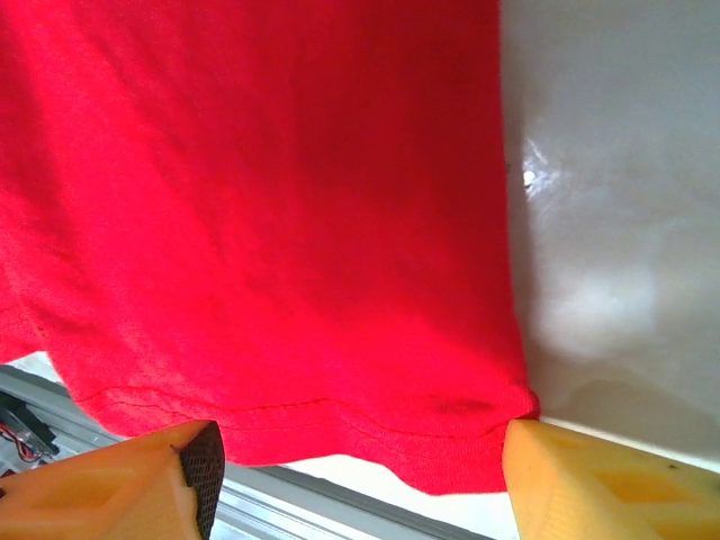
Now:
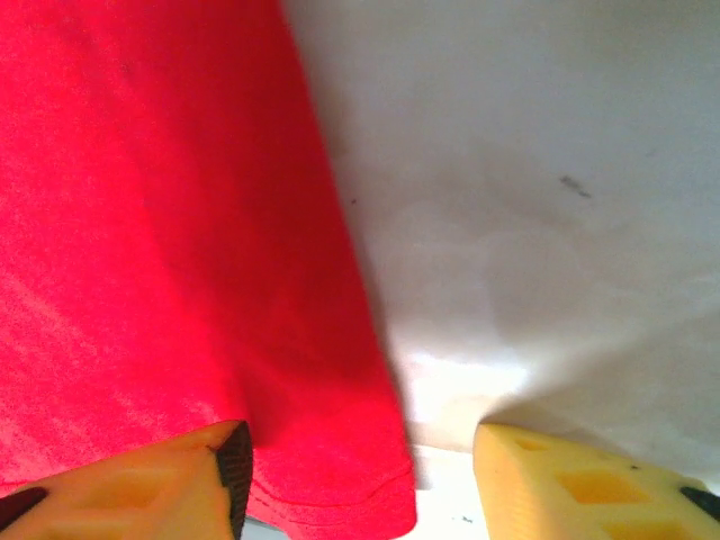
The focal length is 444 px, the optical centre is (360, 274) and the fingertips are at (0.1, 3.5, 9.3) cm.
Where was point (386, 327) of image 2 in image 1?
[533, 308]
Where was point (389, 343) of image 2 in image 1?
[533, 324]
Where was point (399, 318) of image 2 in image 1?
[548, 300]
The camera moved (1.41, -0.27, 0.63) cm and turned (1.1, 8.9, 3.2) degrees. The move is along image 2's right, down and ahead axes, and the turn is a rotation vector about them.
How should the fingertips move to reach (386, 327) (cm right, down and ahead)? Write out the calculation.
In image 1: (533, 308)
Lens distortion: small
Corrected for the turn = (533, 308) rotated by (-1.1, -8.9, -3.2) degrees = (459, 307)
Disparity in x = 459 - 386 = 73 px
Pixels from centre = 459 - 360 = 99 px
Depth = (focal length * move right - pixels from centre * move ahead) / disparity = (444 * 1.41 - 99 * 0.63) / 73 = (626.04 - 62.37) / 73 = 563.67 / 73 = 7.7 cm
Right of the camera = (x - centre x) * depth / focal length = (386 - 360) * 7.7 / 444 = 0.5 cm
Down from the camera = (y - centre y) * depth / focal length = (327 - 274) * 7.7 / 444 = 0.9 cm
From the fingertips = (right, down, depth) - fingertips = (0.5, 0.9, 7.7) - (0.1, 3.5, 9.3) = (0.4, -2.6, -1.6) cm
Would closing now pinch that exact spot? no
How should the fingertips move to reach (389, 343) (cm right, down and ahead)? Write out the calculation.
In image 1: (533, 324)
Lens distortion: small
Corrected for the turn = (533, 324) rotated by (-1.1, -8.9, -3.2) degrees = (460, 323)
Disparity in x = 460 - 389 = 71 px
Pixels from centre = 460 - 360 = 100 px
Depth = (focal length * move right - pixels from centre * move ahead) / disparity = (444 * 1.41 - 100 * 0.63) / 71 = (626.04 - 63) / 71 = 563.04 / 71 = 7.9 cm
Right of the camera = (x - centre x) * depth / focal length = (389 - 360) * 7.9 / 444 = 0.5 cm
Down from the camera = (y - centre y) * depth / focal length = (343 - 274) * 7.9 / 444 = 1.2 cm
From the fingertips = (right, down, depth) - fingertips = (0.5, 1.2, 7.9) - (0.1, 3.5, 9.3) = (0.4, -2.3, -1.4) cm
Would closing now pinch that exact spot? no
